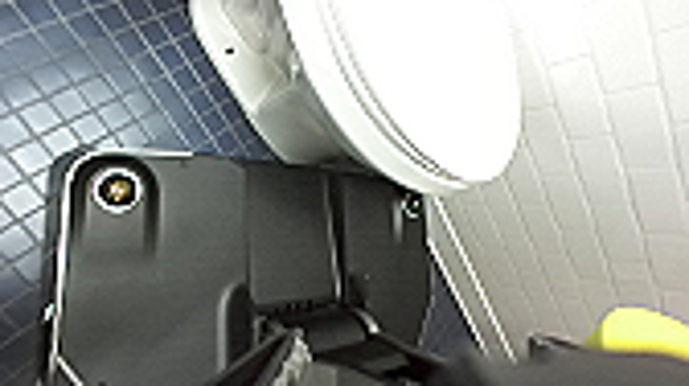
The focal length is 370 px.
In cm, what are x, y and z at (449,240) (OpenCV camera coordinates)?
(35.4, 11.9, 118.3)

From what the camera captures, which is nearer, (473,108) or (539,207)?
(473,108)

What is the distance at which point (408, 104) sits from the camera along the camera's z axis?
520 mm

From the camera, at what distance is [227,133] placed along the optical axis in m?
0.85

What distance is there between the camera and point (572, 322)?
3.432 ft

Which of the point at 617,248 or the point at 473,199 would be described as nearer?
the point at 617,248

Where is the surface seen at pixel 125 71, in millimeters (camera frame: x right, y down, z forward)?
(-427, -262, 730)

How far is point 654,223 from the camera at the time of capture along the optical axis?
28.43 inches

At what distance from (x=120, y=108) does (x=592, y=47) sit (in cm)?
86.8

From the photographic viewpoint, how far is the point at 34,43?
25.46 inches

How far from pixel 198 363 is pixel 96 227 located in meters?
0.22

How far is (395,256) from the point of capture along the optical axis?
736 millimetres

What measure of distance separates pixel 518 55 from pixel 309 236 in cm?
52.8

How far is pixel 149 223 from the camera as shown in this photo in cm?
48.7

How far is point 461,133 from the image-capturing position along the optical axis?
0.58 m

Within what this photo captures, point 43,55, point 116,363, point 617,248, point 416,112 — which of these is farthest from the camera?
point 617,248

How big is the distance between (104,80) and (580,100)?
0.90 meters
